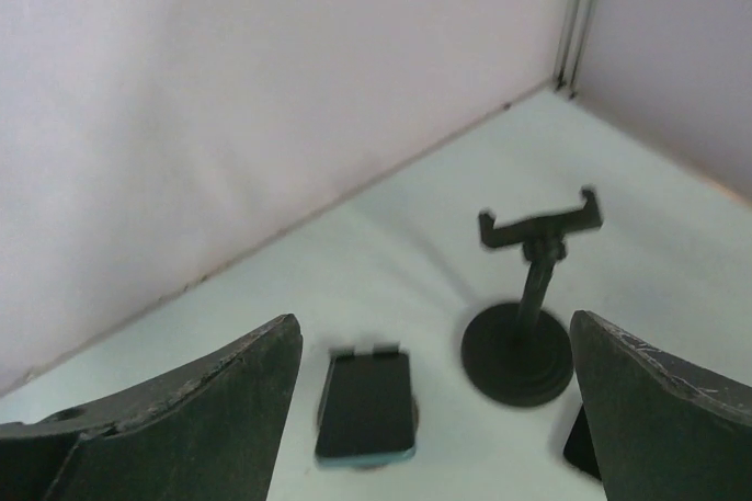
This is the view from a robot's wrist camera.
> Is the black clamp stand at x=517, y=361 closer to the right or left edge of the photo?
Right
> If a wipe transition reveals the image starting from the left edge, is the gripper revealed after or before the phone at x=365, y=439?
After
